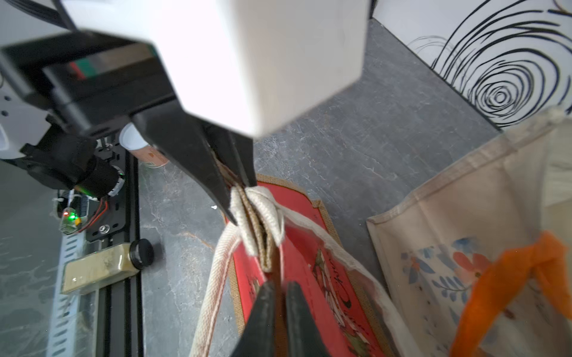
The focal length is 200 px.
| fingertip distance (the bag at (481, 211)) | 0.184 meters |
